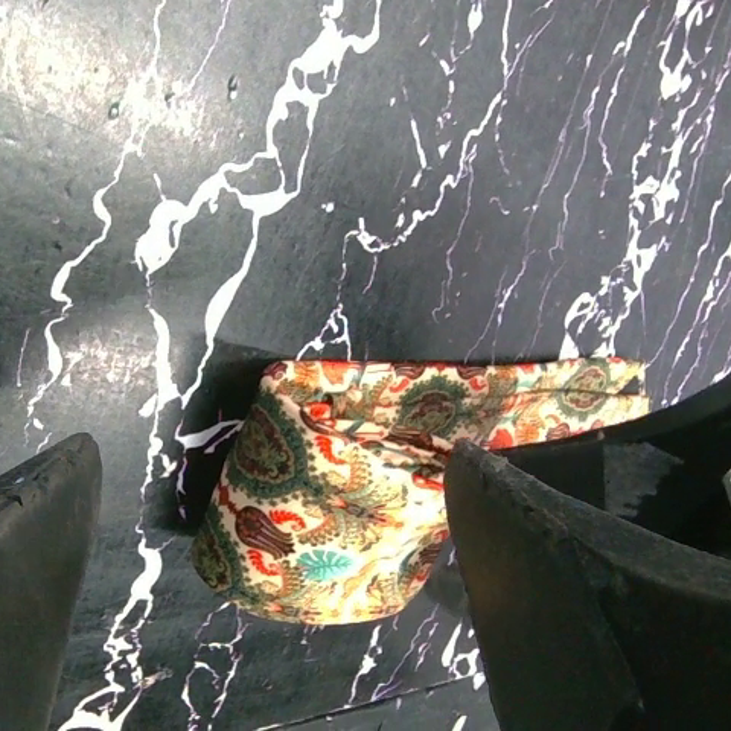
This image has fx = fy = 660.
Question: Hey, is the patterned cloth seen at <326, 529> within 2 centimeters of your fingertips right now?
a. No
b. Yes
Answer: a

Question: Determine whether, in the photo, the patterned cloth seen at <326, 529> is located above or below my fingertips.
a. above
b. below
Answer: b

